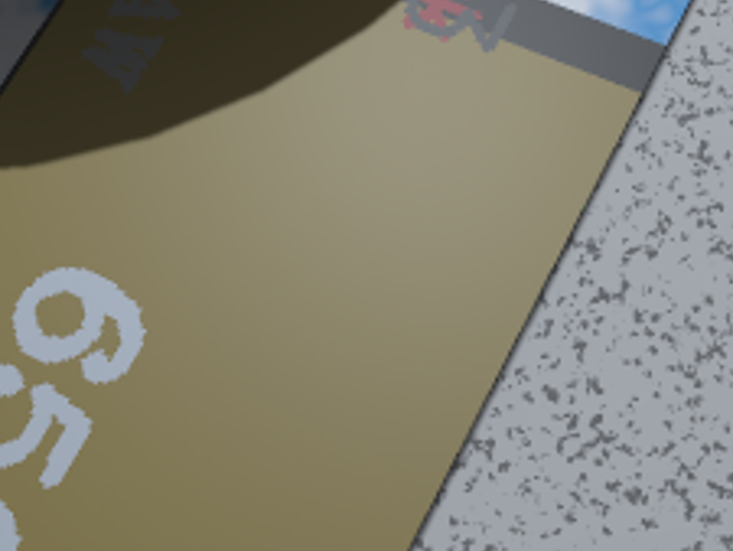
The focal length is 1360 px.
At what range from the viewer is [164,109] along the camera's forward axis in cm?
16.0

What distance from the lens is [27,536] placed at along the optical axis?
5.68 inches

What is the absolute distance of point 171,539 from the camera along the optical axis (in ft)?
0.463

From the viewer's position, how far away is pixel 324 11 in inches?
6.34
